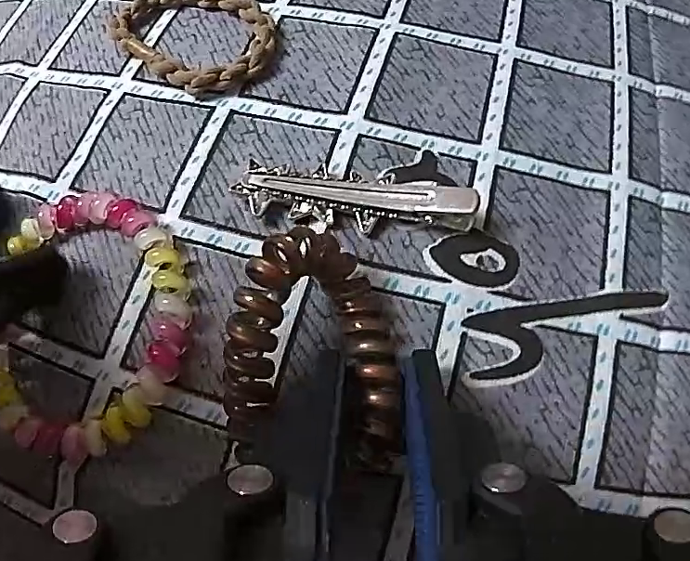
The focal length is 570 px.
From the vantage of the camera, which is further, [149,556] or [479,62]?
[479,62]

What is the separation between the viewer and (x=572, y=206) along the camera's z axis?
5.86 inches

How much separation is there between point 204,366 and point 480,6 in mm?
148

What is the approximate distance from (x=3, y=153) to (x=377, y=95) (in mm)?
127

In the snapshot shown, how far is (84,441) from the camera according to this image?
12.7 centimetres

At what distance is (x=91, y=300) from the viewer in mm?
144

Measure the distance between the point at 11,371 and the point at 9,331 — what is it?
0.039 ft

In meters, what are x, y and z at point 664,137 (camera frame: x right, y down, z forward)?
(0.101, -0.043, 0.156)

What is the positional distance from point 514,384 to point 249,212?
82 millimetres

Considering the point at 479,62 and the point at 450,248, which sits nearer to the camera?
the point at 450,248

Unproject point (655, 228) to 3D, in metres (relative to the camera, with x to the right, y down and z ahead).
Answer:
(0.088, -0.013, 0.144)

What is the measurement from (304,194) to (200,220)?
0.029 meters

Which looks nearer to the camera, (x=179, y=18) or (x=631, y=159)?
(x=631, y=159)

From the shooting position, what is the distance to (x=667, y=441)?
12.3cm

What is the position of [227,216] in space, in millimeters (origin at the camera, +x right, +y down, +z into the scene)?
(-32, -17, 152)

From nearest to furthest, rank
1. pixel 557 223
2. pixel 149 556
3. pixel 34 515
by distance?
1. pixel 149 556
2. pixel 34 515
3. pixel 557 223

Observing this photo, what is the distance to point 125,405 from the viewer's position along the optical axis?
12.8cm

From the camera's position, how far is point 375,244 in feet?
0.483

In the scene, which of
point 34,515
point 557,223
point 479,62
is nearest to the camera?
point 34,515

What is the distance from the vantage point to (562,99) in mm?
163

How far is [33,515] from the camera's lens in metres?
0.122

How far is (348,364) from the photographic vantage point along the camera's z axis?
0.126 metres
